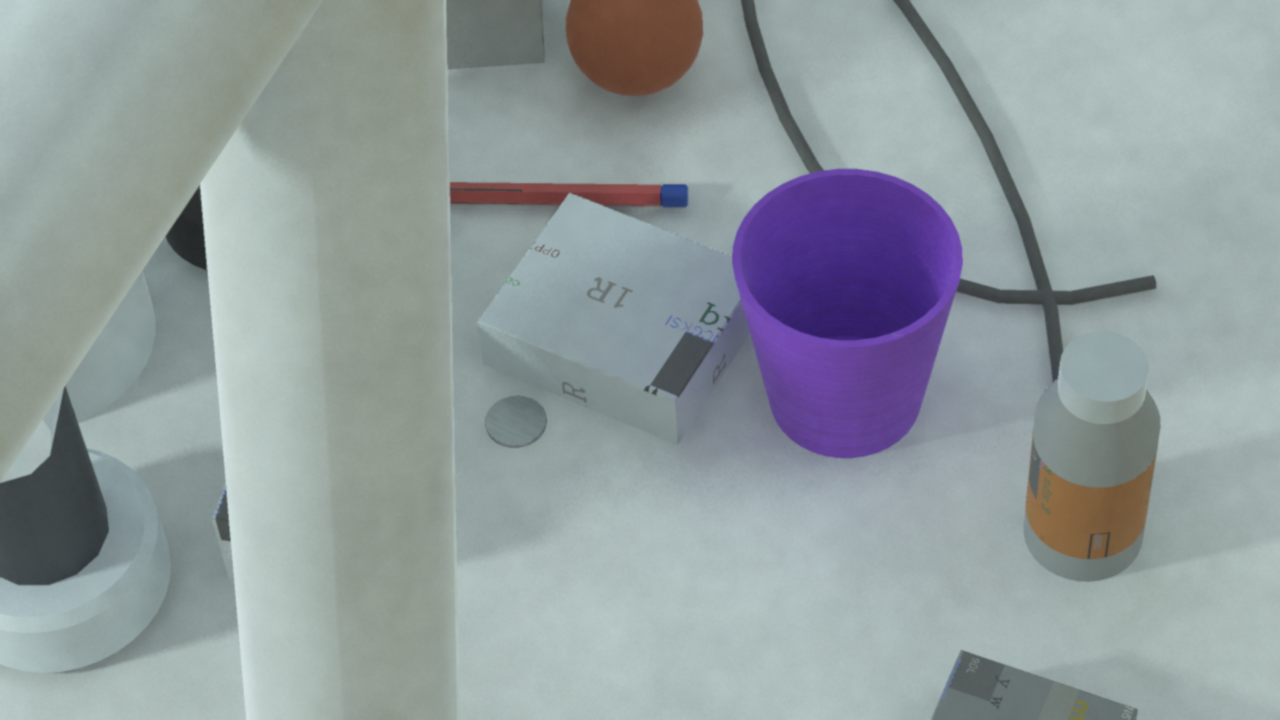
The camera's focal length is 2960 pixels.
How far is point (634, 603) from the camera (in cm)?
107.8
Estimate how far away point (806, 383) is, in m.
1.07
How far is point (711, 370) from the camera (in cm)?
112.3
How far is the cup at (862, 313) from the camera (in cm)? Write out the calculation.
Actual size: about 10.6 cm
Opposite edges: (823, 170), (897, 441)
Size in the image = sqrt((897 - 823)^2 + (441 - 170)^2) = 281 px
Distance from the camera = focal length * actual size / size in the image = 2960 * 10.6 / 281 = 111.7 cm
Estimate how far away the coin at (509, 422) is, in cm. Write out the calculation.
Actual size: about 2.3 cm
Opposite edges: (485, 422), (546, 422)
Size in the image = 546 - 485 = 61 px
Distance from the camera = focal length * actual size / size in the image = 2960 * 2.3 / 61 = 111.6 cm
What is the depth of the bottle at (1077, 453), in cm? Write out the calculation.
Actual size: about 4.3 cm
Opposite edges: (1031, 447), (1154, 465)
Size in the image = sqrt((1154 - 1031)^2 + (465 - 447)^2) = 124 px
Distance from the camera = focal length * actual size / size in the image = 2960 * 4.3 / 124 = 102.6 cm
